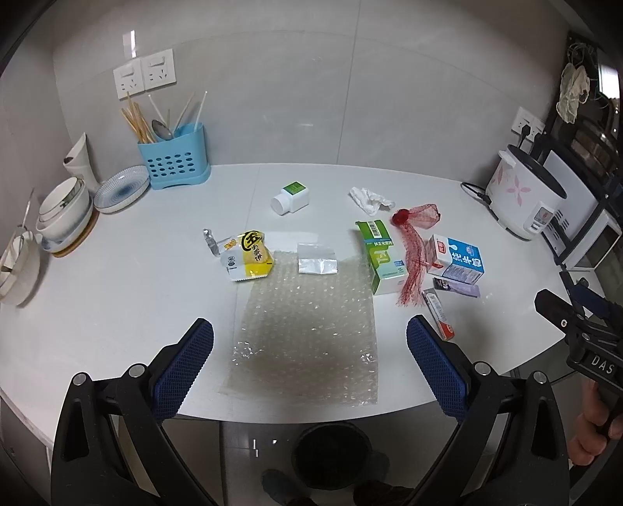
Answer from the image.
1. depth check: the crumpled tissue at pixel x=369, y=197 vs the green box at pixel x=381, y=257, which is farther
the crumpled tissue
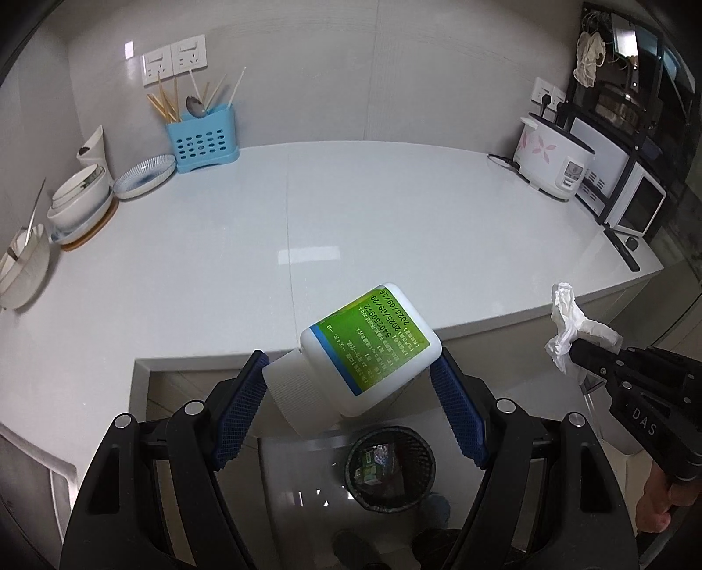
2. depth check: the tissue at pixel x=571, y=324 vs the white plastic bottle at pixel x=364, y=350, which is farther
the tissue
